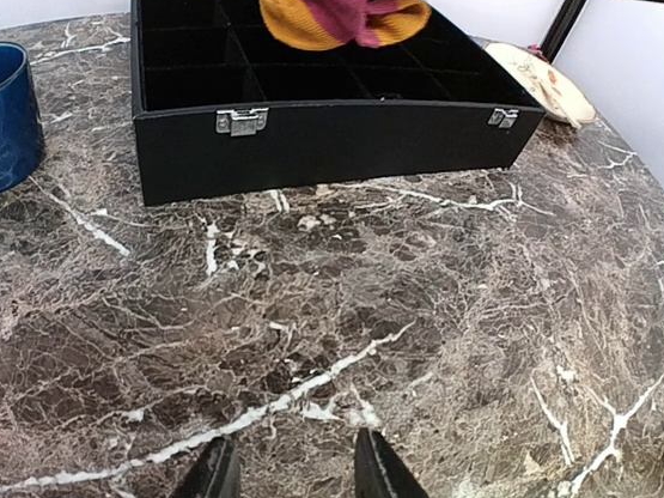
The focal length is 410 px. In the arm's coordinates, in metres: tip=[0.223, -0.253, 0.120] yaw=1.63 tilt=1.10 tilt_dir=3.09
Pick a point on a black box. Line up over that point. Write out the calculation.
Black box: at (241, 111)
Going straight down, the gripper lands at: (252, 482)
Error right in the picture ≈ -0.022 m
Error up in the picture ≈ 0.184 m
Picture right, in the arm's axes = (cos(yaw), sin(yaw)) = (cos(1.63), sin(1.63)) = (-0.059, 0.998)
Picture up, in the arm's axes = (-sin(yaw), cos(yaw)) = (-0.998, -0.059)
Move = error right × picture right + error up × picture up = -0.022 × (-0.059, 0.998) + 0.184 × (-0.998, -0.059) = (-0.182, -0.033) m
Target = tip + move = (0.223, -0.253) + (-0.182, -0.033) = (0.041, -0.286) m
Distance to move = √((-0.182)² + (-0.033)²) = 0.185 m
Lined up already (within 0.02 m)? 0.185 ≥ 0.02, so no
